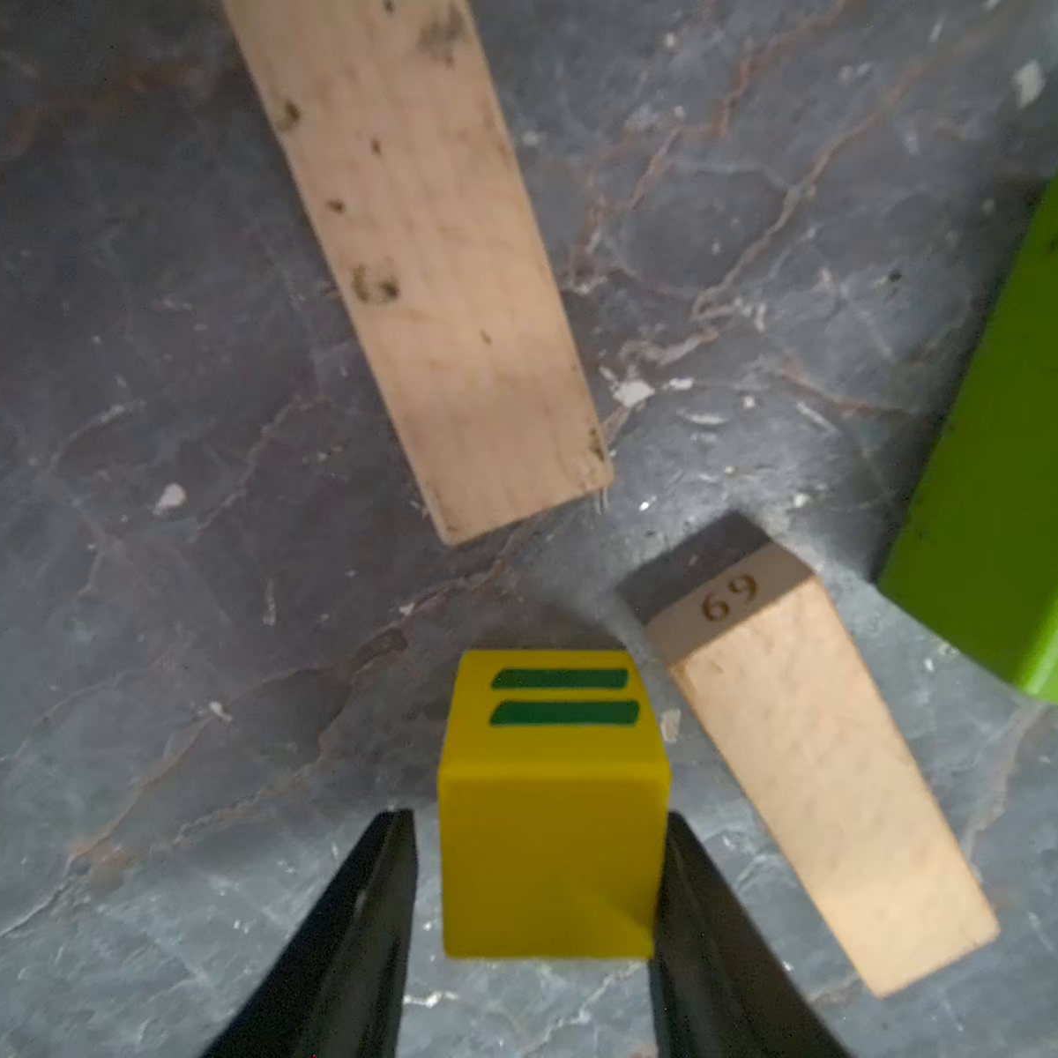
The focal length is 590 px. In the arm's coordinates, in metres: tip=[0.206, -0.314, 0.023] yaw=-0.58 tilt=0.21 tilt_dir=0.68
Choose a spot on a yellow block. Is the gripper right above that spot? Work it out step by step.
Yellow block: at (552, 777)
Where the gripper would land: (521, 848)
Offset right in the image ≈ 0.003 m
Offset up in the image ≈ 0.026 m
Image right, in the arm's axes = (cos(yaw), sin(yaw)) = (cos(-0.58), sin(-0.58)) = (0.836, -0.548)
Image up, in the arm's axes = (-sin(yaw), cos(yaw)) = (0.548, 0.836)
Move = offset right × image right + offset up × image up = 0.003 × (0.836, -0.548) + 0.026 × (0.548, 0.836) = (0.017, 0.020) m
Goal = tip + move = (0.206, -0.314) + (0.017, 0.020) = (0.223, -0.294) m
Distance to move = √(0.017² + 0.020²) = 0.026 m
Lined up (within 0.02 m)? 0.026 ≥ 0.02, so no
